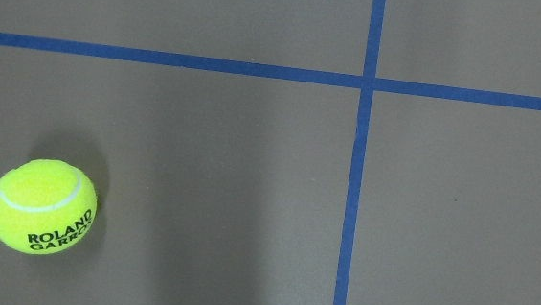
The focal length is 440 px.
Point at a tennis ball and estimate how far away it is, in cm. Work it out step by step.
Position in the image: (48, 197)
Opposite edges: (48, 160), (48, 253)
Size in the image = 253 - 160 = 93 px
Actual size ~ 6.6 cm
Depth = focal length * actual size / size in the image = 440 * 6.6 / 93 = 31.2 cm
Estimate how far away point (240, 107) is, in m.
0.355
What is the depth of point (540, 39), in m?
0.350
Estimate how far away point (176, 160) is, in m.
0.357
